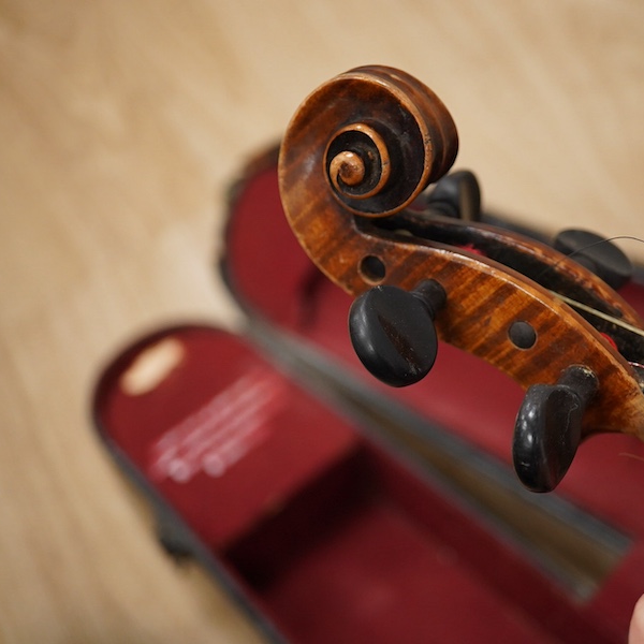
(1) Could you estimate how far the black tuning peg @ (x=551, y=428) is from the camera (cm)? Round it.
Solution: 21 cm
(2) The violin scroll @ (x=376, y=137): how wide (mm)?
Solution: 38 mm
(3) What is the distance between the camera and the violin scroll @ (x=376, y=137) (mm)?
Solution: 223 mm
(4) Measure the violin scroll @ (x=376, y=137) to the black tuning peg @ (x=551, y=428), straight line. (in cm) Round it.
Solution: 8 cm
